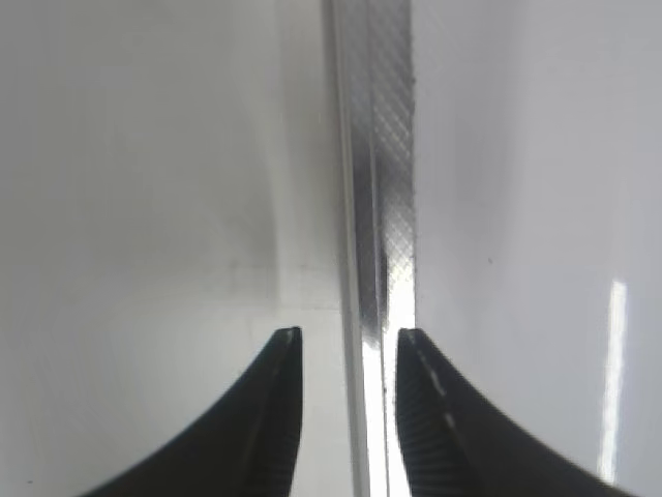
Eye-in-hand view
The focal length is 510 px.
Please tell me whether pixel (106, 405) or pixel (180, 79) is farther from the camera.
Answer:
Pixel (106, 405).
What's the camera's distance to pixel (300, 276)?
Answer:
Approx. 12.6 cm.
depth of pixel (62, 285)
Answer:
Approx. 12.4 cm.
Distance from camera: which is greater, pixel (66, 377) or pixel (185, 120)?
Answer:
Pixel (66, 377).
What's the camera depth reading for pixel (290, 454)?
Answer:
Approx. 10.1 cm.
How far is pixel (180, 79) from pixel (185, 120)?
Answer:
Approx. 0.9 cm.
